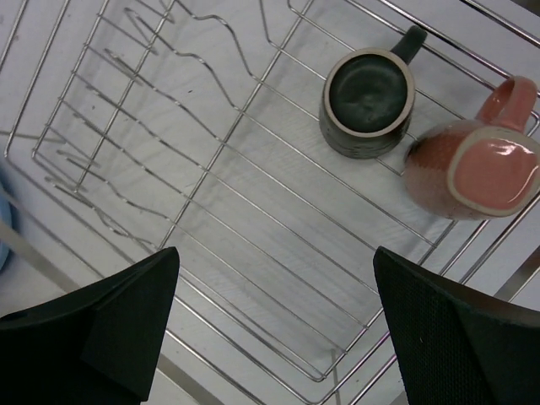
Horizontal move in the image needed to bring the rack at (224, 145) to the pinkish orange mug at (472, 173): right.
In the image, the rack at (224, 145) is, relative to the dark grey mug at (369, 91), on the left.
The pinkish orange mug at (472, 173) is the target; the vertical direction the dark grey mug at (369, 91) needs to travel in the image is down.
